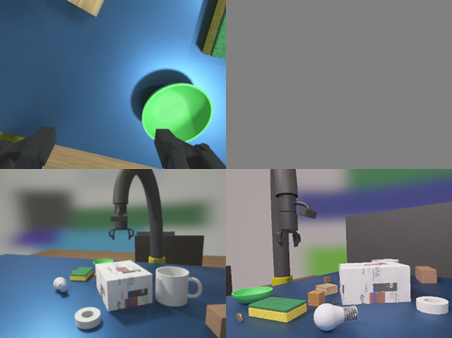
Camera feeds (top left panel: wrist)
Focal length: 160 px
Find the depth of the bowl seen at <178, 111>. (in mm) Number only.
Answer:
262
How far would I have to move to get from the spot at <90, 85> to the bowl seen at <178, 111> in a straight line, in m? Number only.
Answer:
0.149
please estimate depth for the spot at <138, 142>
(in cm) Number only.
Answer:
28.9
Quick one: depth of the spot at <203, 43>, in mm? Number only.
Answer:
228
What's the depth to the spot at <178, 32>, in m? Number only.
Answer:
0.223
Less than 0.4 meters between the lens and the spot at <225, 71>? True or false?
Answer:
true
